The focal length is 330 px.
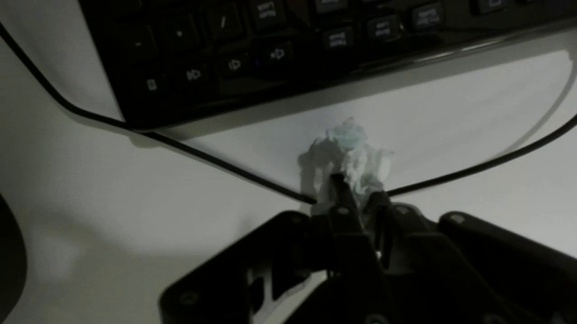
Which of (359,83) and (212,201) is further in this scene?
(212,201)

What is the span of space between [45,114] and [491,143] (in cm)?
24.0

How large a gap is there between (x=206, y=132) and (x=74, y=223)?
10.2 cm

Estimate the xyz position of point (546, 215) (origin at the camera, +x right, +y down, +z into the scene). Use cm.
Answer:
(15.1, 3.1, 19.6)

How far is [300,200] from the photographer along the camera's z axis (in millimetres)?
191

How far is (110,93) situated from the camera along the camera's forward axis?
17.1cm

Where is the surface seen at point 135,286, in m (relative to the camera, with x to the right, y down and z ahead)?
(-0.101, 0.081, 0.216)

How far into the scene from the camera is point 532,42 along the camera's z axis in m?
0.162

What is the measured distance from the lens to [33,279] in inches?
8.43

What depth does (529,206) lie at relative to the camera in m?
0.194

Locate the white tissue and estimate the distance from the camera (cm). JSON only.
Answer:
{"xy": [356, 164], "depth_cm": 16.0}

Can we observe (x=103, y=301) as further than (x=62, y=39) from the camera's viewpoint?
Yes

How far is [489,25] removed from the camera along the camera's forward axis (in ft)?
0.454

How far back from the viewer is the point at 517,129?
0.178 meters

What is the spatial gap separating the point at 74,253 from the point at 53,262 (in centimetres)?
1.6

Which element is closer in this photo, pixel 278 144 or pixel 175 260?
pixel 278 144

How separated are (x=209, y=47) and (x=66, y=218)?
0.462 ft

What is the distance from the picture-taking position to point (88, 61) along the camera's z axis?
0.542ft
